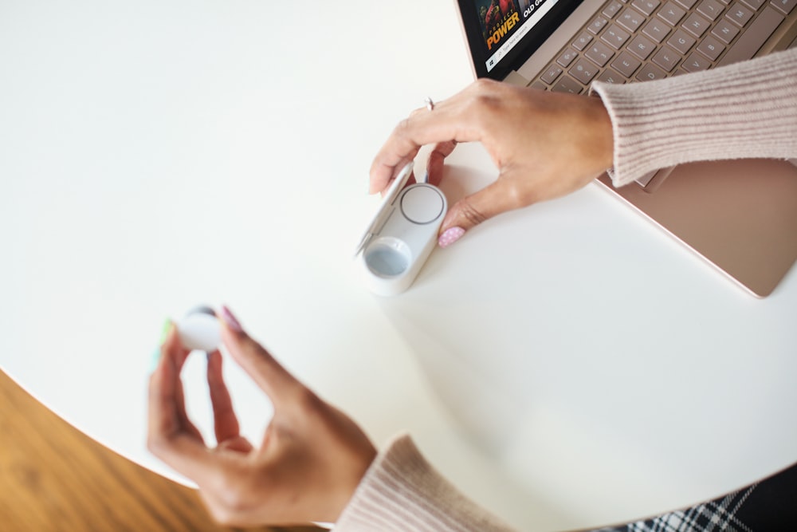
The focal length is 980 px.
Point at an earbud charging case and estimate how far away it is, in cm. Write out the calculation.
Position in the image: (400, 236)
Edges: (376, 293), (424, 183)
Size in pixels = √((424 - 376)² + (293 - 183)²) = 120 px
Actual size ≈ 6.8 cm
Distance from the camera = focal length · actual size / size in pixels = 980 · 6.8 / 120 = 55.5 cm
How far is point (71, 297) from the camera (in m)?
0.55
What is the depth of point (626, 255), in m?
0.58
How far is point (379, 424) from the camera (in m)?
0.53
